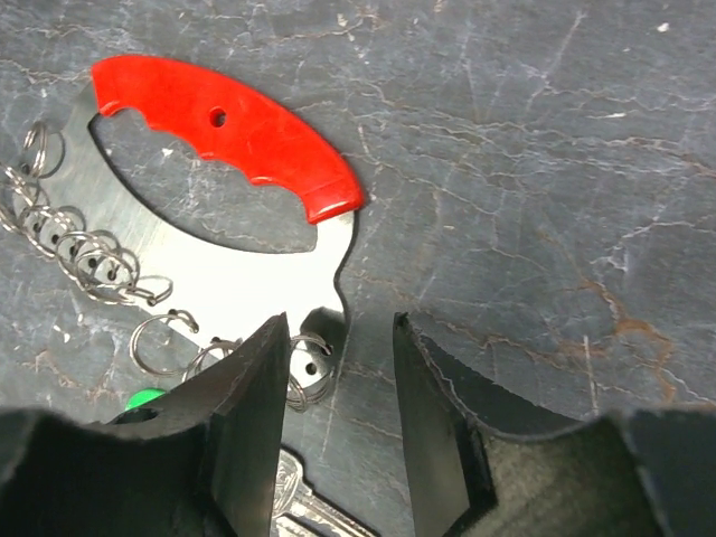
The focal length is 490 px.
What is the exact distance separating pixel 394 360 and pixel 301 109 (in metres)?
0.090

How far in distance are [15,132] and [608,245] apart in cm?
22.6

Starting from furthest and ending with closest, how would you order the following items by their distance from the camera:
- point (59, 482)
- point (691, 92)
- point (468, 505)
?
point (691, 92) > point (468, 505) > point (59, 482)

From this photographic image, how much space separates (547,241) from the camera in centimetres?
14.8

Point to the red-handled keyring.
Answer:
(232,280)

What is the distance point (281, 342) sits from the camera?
0.129 meters

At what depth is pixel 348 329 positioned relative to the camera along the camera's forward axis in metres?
0.162

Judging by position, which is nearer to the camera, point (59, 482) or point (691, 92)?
point (59, 482)

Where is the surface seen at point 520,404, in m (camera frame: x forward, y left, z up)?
(0.081, -0.027, -0.023)

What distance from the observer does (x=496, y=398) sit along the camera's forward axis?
8.3cm

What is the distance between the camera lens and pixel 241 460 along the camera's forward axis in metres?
0.081

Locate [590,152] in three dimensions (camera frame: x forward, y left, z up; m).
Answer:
(0.145, -0.069, 0.034)

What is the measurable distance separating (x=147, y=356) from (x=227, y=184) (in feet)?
0.235

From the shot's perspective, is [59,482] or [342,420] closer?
[59,482]

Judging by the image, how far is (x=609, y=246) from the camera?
0.144 metres

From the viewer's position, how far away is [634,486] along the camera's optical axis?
3.3cm

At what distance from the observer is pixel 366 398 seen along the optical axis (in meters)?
0.160

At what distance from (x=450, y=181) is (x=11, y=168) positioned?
0.582 ft
